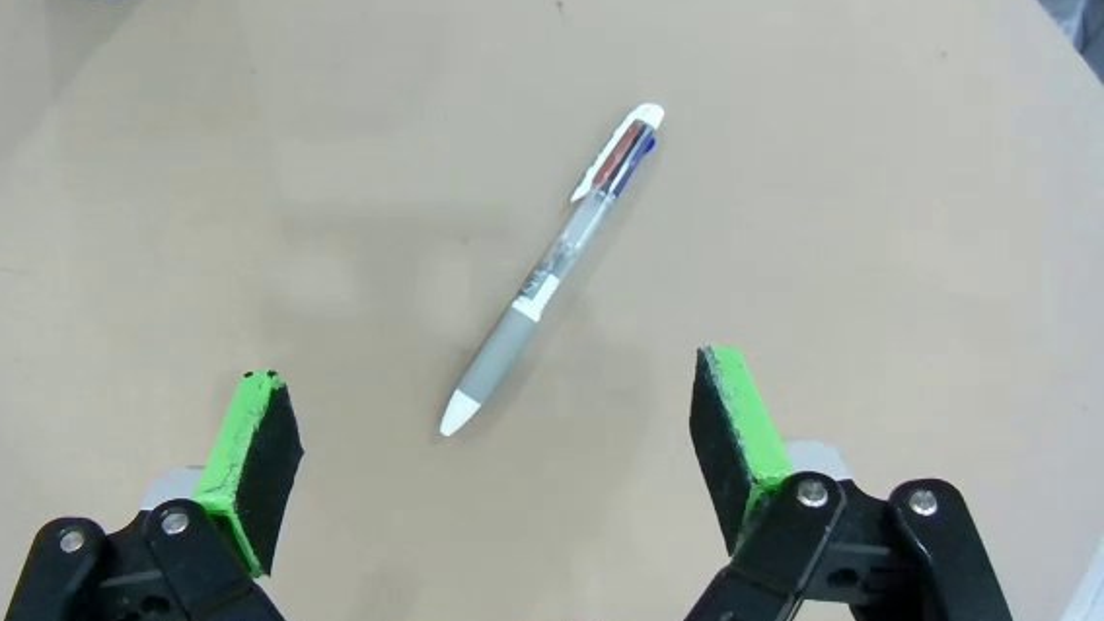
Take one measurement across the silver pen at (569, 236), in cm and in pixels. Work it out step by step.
True size ≈ 14.1 cm
Edges: (443, 435), (653, 105)
Apparent size = sqrt((653 - 443)^2 + (435 - 105)^2) = 391 px
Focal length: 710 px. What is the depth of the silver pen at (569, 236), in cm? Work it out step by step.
Depth = focal length * true size / apparent size = 710 * 14.1 / 391 = 25.6 cm
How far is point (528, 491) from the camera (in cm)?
24.3
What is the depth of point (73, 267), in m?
0.228
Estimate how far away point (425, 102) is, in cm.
25.1
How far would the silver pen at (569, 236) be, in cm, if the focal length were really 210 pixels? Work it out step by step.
Depth = focal length * true size / apparent size = 210 * 14.1 / 391 = 7.6 cm
